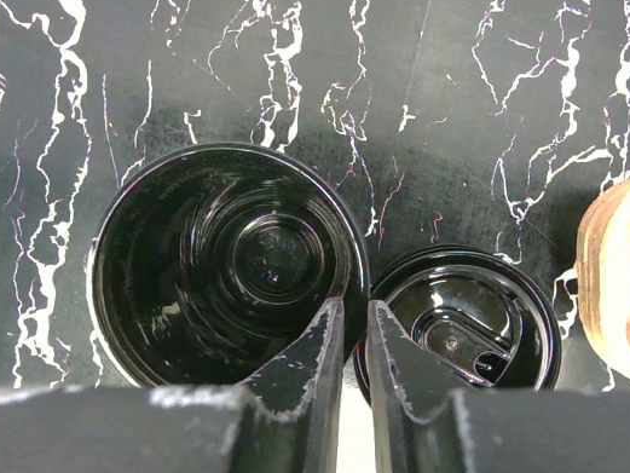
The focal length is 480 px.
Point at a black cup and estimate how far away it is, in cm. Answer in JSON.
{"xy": [223, 248], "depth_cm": 21.2}
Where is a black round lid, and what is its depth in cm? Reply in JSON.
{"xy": [461, 303], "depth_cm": 22.6}
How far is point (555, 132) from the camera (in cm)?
28.9
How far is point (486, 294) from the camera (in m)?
0.224
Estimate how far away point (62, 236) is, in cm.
29.5
